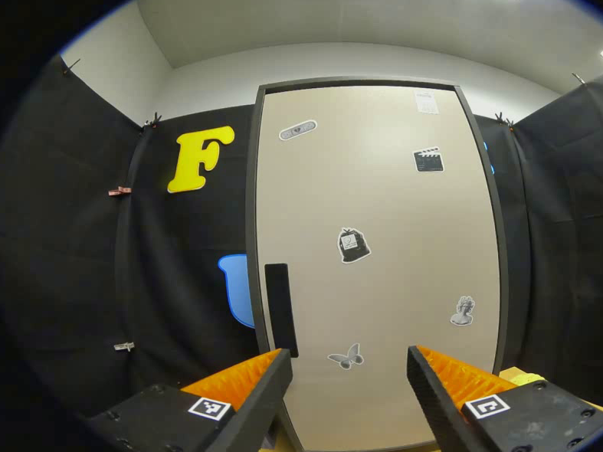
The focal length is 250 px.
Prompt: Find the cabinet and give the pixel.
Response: (387, 208)

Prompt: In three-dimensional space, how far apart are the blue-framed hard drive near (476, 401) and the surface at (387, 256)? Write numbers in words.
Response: No blue-framed hard drive in this image

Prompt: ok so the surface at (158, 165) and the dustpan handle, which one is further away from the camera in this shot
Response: No dustpan handle in this image

